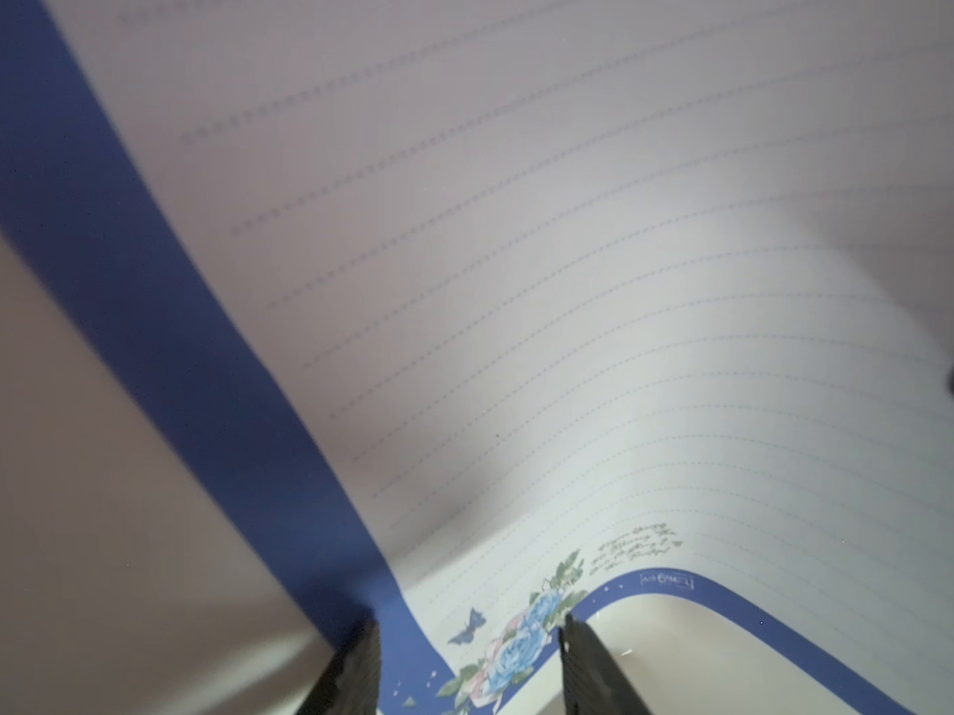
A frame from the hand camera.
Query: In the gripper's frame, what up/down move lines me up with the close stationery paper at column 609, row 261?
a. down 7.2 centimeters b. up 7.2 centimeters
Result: b
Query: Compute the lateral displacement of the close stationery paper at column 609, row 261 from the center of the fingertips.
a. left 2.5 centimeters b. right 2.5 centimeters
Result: b
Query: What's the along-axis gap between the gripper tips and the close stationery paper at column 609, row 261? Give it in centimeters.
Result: 1.9 centimeters
